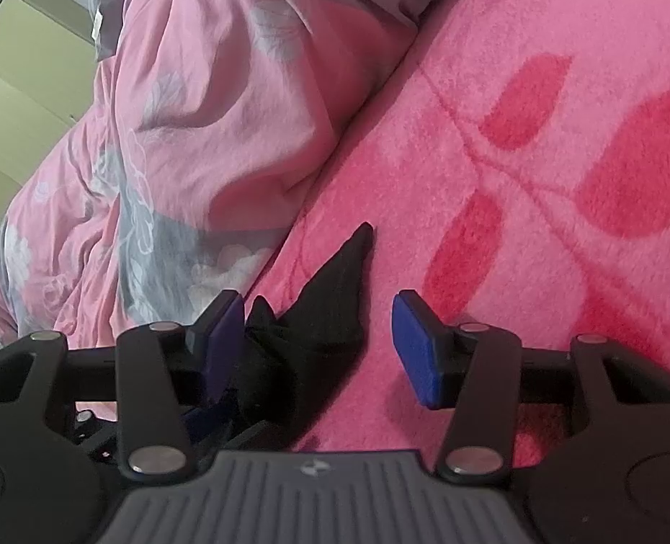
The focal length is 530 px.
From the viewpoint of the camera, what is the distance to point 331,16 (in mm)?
321

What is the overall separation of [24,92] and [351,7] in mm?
2090

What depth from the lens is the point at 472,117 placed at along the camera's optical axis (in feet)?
0.751

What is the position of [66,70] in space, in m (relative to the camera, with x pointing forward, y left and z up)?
(1.865, 1.088, 0.774)

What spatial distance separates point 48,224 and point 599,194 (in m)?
0.884

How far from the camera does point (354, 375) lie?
204 mm

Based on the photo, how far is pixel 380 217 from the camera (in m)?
0.267

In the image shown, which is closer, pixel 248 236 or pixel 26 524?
pixel 26 524

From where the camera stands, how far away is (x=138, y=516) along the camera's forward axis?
0.171 ft

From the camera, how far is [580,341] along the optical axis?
0.295 ft

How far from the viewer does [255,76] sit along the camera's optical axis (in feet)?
1.146

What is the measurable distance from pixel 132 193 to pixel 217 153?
112 millimetres

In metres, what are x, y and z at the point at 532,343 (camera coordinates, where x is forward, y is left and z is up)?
(0.130, -0.049, -0.019)

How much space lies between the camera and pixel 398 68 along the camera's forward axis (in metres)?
0.365

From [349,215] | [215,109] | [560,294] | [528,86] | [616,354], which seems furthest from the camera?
[215,109]

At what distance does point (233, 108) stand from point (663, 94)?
0.303 m

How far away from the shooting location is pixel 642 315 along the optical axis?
100 millimetres

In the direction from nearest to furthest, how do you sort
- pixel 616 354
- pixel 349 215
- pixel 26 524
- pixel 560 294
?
pixel 26 524 → pixel 616 354 → pixel 560 294 → pixel 349 215

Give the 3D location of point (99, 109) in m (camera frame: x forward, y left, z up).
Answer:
(0.742, 0.362, 0.240)

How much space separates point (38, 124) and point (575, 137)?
2.276 metres

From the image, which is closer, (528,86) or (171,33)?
(528,86)

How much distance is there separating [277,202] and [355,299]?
0.167 m
